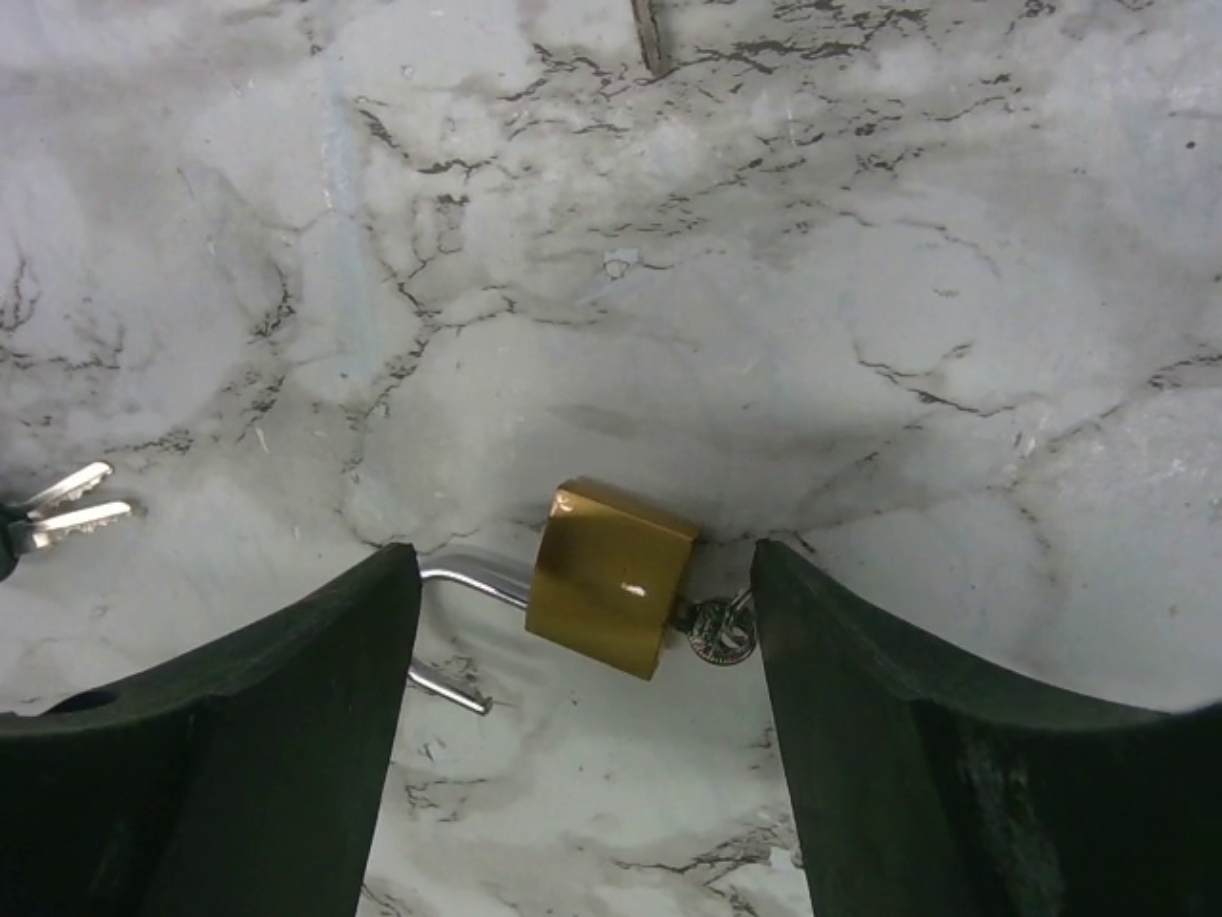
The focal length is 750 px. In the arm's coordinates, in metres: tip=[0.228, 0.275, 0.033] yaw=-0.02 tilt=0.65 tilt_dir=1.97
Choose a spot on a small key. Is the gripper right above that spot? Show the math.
Small key: pixel (31, 526)
Going straight down, the gripper lands at: (596, 548)
Error right in the picture ≈ -0.158 m
Error up in the picture ≈ -0.009 m, after correcting for the viewing angle (in raw pixels, the point is above the landing spot)
Picture right, in the arm's axes = (cos(yaw), sin(yaw)) = (cos(-0.02), sin(-0.02)) = (1.000, -0.020)
Picture up, in the arm's axes = (-sin(yaw), cos(yaw)) = (0.020, 1.000)
Move = error right × picture right + error up × picture up = -0.158 × (1.000, -0.020) + (-0.009) × (0.020, 1.000) = (-0.158, -0.006) m
Goal = tip + move = (0.228, 0.275) + (-0.158, -0.006) = (0.070, 0.269) m
Distance to move = √((-0.158)² + (-0.006)²) = 0.158 m
Lined up (within 0.02 m)? 0.158 ≥ 0.02, so no
